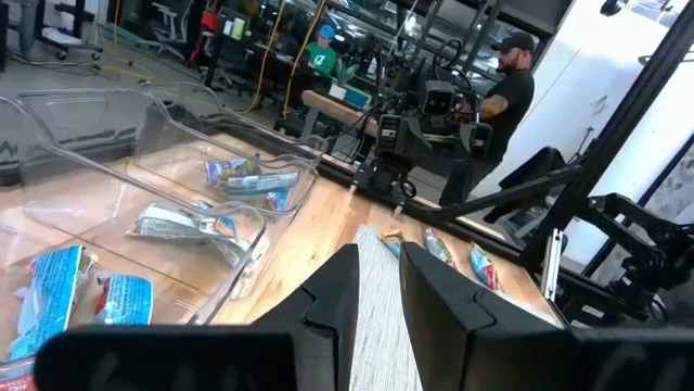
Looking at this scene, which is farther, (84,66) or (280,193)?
(84,66)

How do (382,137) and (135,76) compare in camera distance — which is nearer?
(382,137)

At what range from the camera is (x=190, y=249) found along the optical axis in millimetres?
362

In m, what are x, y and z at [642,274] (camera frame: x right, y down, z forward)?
(0.626, 0.160, 0.743)

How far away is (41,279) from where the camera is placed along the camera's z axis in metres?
0.242

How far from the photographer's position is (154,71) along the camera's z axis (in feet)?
12.619

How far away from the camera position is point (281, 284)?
15.09 inches

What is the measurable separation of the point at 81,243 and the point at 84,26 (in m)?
4.481

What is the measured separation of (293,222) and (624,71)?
3.748m

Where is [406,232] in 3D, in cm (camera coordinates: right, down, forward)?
(10.6, 6.4, 66.7)

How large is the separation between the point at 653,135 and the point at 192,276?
3.479m

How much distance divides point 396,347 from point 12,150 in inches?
16.44

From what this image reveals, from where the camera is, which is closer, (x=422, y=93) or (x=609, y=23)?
(x=422, y=93)

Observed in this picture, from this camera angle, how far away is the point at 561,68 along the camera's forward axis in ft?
10.371

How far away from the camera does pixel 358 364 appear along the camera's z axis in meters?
0.324

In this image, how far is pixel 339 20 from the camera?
3.162 metres

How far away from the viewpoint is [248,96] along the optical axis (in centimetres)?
368.9
